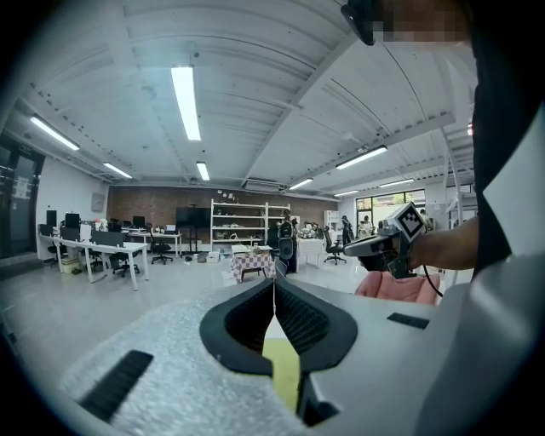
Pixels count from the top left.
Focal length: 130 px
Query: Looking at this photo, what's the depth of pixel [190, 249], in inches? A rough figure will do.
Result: 167 in.
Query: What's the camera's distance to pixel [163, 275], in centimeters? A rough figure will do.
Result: 229 cm.
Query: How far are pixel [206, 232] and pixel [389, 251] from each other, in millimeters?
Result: 5179 mm.
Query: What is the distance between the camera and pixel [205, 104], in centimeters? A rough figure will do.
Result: 139 cm.
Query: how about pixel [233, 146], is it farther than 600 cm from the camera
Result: No.
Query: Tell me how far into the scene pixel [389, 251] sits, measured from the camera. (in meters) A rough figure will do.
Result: 0.22 m.
